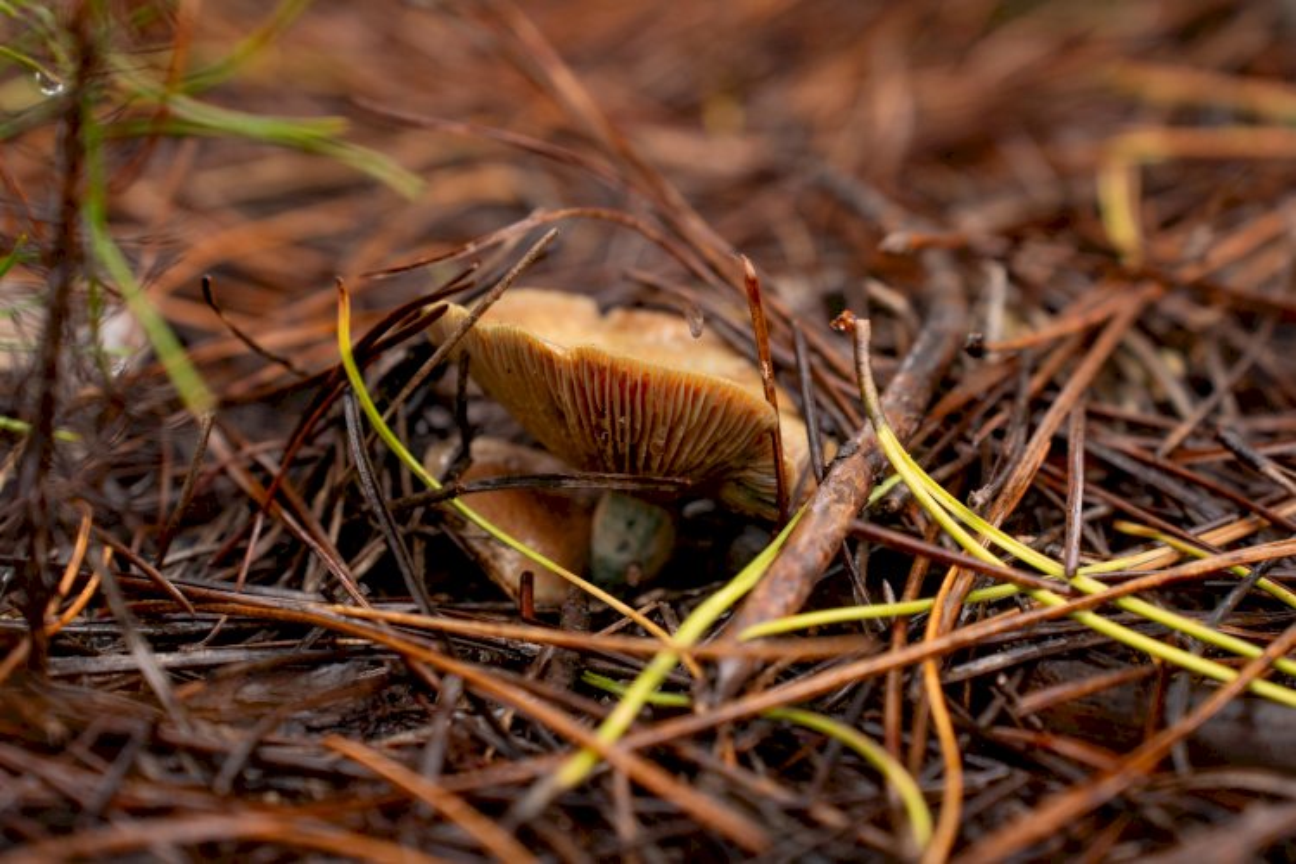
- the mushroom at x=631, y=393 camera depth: 20.9 cm
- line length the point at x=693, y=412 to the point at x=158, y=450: 11.0 cm
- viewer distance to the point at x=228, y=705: 20.2 cm
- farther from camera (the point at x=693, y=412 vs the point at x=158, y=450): the point at x=158, y=450
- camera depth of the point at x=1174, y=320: 30.2 cm
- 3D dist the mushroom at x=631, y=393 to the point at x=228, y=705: 7.4 cm
